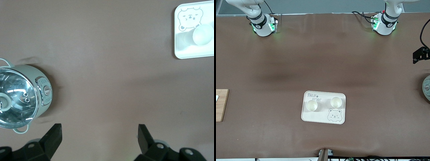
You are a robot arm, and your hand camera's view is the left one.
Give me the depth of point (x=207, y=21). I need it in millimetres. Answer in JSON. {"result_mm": 543}
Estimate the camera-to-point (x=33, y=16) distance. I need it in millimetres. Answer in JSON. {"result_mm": 558}
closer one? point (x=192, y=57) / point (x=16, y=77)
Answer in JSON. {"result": "point (x=16, y=77)"}
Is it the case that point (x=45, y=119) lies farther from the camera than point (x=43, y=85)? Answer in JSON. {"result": true}
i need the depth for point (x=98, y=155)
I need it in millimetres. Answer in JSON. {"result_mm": 679}
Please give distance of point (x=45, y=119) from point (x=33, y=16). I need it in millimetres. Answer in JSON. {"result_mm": 483}
